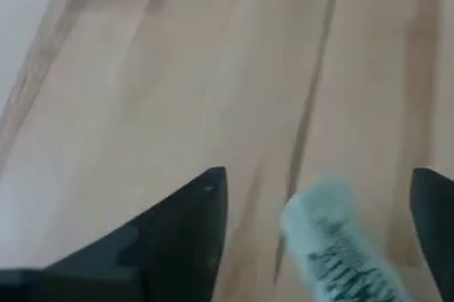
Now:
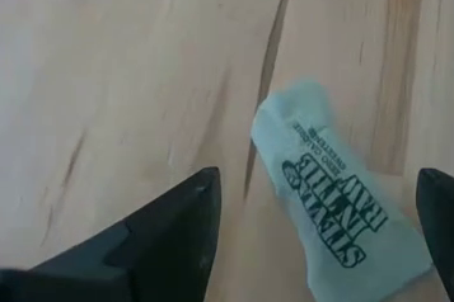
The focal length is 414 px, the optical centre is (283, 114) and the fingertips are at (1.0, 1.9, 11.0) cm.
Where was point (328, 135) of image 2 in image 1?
[351, 229]
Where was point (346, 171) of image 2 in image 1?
[367, 264]
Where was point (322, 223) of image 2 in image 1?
out of view
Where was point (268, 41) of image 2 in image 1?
[296, 140]
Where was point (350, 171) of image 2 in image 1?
[371, 264]
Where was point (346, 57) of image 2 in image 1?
[367, 154]
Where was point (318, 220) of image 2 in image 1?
out of view
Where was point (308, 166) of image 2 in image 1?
[332, 260]
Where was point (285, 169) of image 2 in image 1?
[311, 261]
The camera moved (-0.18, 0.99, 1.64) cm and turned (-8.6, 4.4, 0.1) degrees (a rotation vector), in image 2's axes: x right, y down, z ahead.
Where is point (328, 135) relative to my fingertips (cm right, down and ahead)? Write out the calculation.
Same point in image 1: (351, 229)
Lens distortion: small
Without the rotation = (351, 229) rotated by (8.6, -4.4, -0.1) degrees = (317, 163)
Shift in y = 163 − 135 = 28 px
Pixels from centre = 163 − 114 = 49 px
Depth = (focal length × move down − pixels from centre × move ahead) / shift = (414 × 0.99 − 49 × 1.64) / 28 = (409.86 − 80.36) / 28 = 329.5 / 28 = 11.8 cm
Right of the camera = (x − centre x) × depth / focal length = (328 − 283) × 11.8 / 414 = 1.3 cm
Down from the camera = (y − centre y) × depth / focal length = (135 − 114) × 11.8 / 414 = 0.6 cm
From the fingertips = (right, down, depth) − fingertips = (1.3, 0.6, 11.8) − (1.0, 1.9, 11.0) = (0.3, -1.3, 0.8) cm
Would the fingertips close on that exact spot? maybe
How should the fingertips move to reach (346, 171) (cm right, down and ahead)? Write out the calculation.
Same point in image 1: (367, 264)
Lens distortion: small
Without the rotation = (367, 264) rotated by (8.6, -4.4, -0.1) degrees = (332, 195)
Shift in y = 195 − 171 = 24 px
Pixels from centre = 195 − 114 = 81 px
Depth = (focal length × move down − pixels from centre × move ahead) / shift = (414 × 0.99 − 81 × 1.64) / 24 = (409.86 − 132.84) / 24 = 277.02 / 24 = 11.5 cm
Right of the camera = (x − centre x) × depth / focal length = (346 − 283) × 11.5 / 414 = 1.8 cm
Down from the camera = (y − centre y) × depth / focal length = (171 − 114) × 11.5 / 414 = 1.6 cm
From the fingertips = (right, down, depth) − fingertips = (1.8, 1.6, 11.5) − (1.0, 1.9, 11.0) = (0.8, -0.3, 0.5) cm
Would the fingertips close on that exact spot? maybe
